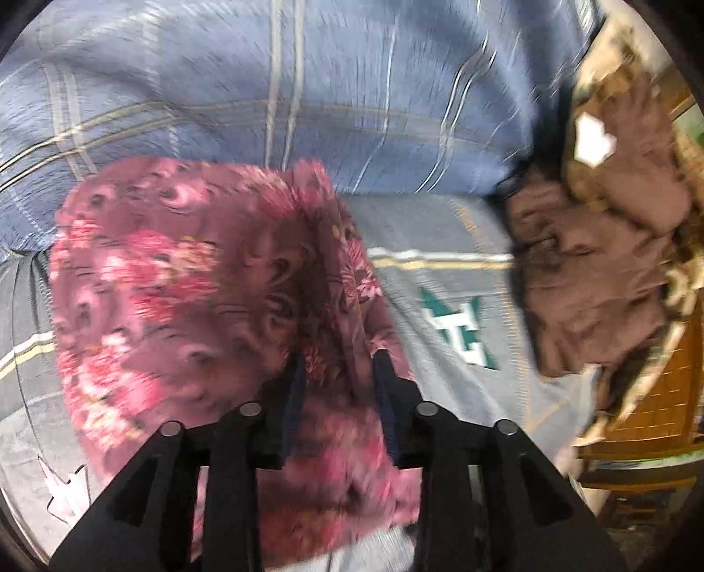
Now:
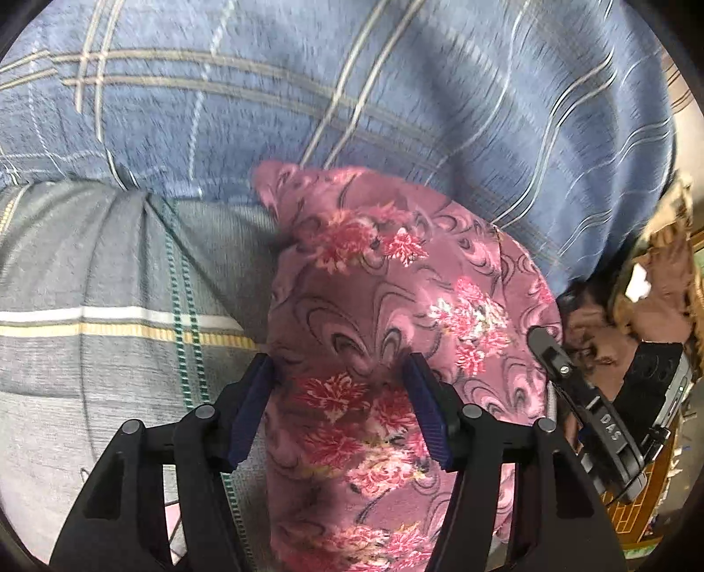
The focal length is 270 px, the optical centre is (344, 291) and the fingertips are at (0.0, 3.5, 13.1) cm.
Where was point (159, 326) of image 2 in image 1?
[46, 342]
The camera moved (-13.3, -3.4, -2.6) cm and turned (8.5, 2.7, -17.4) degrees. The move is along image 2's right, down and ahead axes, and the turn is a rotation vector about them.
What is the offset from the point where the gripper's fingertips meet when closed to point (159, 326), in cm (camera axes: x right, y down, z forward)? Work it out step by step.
In image 1: (46, 342)
Lens distortion: too large to triangulate
Depth by eye: about 11.1 cm
Right of the camera: about -9.2 cm
Down from the camera: about 1.7 cm
From the fingertips = (right, down, depth) - fingertips = (-9.2, 1.7, 11.1) - (0.0, 3.5, 13.1) = (-9.2, -1.8, -2.0) cm
If I closed now, would that point be between the fingertips? no
